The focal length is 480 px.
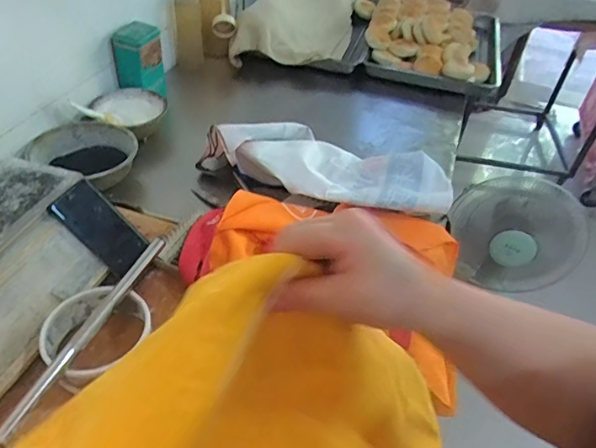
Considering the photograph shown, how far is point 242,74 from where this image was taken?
1231 mm

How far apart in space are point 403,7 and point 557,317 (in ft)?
3.883

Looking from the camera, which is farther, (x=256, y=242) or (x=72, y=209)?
(x=256, y=242)

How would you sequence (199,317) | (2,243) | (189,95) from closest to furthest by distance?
(199,317)
(2,243)
(189,95)

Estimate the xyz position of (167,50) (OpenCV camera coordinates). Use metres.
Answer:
(-0.339, -0.449, 1.237)

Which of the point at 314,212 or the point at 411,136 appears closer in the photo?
the point at 314,212

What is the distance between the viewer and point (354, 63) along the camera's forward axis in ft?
3.870

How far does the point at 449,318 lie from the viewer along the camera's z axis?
0.347 meters

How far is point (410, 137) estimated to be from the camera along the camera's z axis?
40.70 inches

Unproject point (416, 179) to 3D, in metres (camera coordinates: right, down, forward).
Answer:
(0.218, -0.081, 0.879)

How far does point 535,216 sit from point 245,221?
0.942m

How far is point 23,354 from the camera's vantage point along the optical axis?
0.594 meters

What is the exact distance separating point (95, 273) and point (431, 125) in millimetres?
728

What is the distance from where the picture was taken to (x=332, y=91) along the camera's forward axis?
1156mm

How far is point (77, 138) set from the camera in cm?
94.0

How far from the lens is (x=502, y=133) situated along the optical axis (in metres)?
1.946

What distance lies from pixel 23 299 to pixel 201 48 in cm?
82.1

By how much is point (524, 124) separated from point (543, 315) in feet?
5.628

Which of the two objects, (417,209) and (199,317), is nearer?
(199,317)

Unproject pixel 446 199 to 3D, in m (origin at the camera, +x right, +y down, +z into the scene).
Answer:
(0.266, -0.044, 0.853)

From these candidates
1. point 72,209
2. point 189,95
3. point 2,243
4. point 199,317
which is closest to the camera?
point 199,317

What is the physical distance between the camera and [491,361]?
1.163ft

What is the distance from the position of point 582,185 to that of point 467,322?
65.68 inches
